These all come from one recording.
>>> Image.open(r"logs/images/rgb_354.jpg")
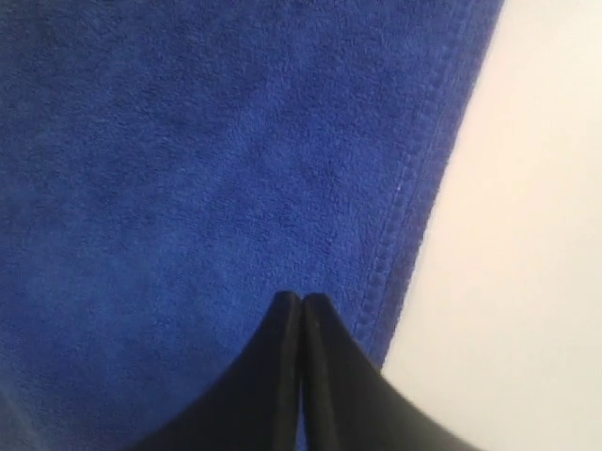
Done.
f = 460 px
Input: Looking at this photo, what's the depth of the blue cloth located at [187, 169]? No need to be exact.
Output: 7 inches
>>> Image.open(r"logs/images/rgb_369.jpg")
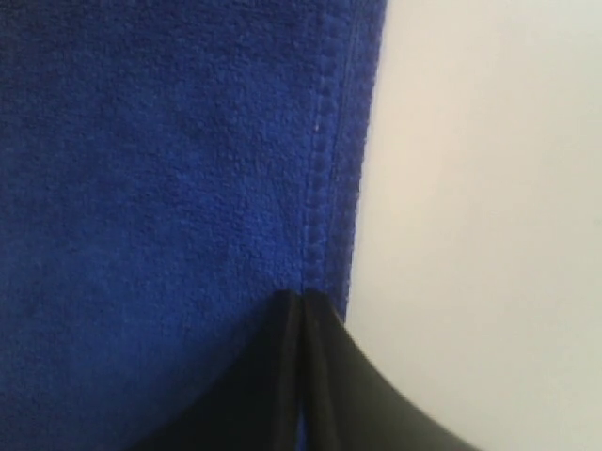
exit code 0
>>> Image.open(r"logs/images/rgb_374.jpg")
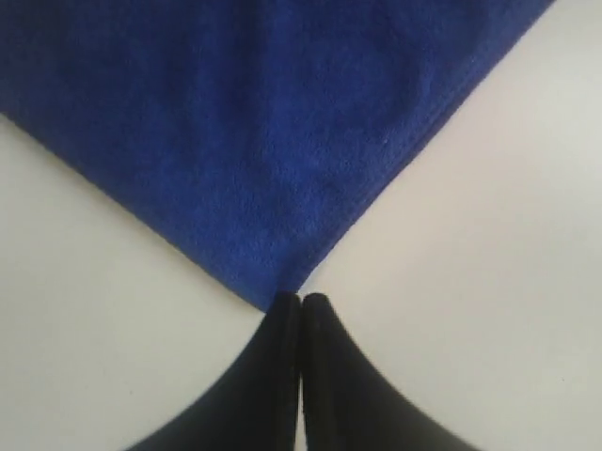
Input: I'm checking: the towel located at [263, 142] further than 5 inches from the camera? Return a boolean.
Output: true
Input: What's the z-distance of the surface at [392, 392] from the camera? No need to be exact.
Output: 3 inches
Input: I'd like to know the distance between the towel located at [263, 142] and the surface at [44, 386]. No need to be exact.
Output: 6 inches
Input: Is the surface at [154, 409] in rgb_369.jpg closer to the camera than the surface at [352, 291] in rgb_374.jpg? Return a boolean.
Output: true
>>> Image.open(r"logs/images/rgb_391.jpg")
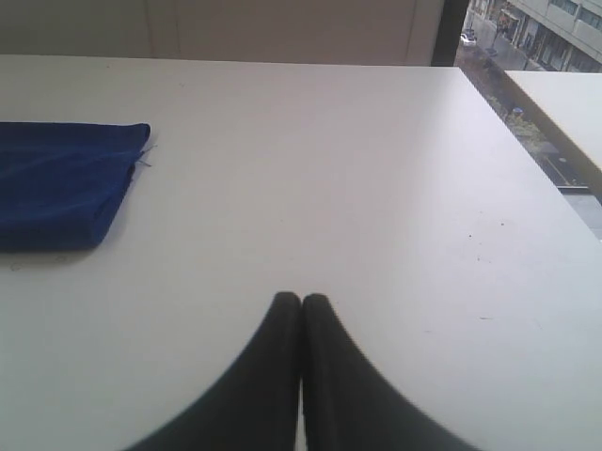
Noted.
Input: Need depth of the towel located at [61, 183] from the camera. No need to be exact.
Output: 16 inches
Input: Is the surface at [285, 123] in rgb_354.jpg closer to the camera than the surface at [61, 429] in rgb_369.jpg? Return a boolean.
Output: false
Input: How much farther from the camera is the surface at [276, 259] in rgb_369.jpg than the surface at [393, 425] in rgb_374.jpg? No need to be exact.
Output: 2 inches
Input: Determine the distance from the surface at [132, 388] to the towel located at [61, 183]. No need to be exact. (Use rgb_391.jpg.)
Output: 9 inches
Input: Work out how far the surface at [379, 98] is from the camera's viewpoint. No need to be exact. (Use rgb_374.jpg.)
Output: 8 inches
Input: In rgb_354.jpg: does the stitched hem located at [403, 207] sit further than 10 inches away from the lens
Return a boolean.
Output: false
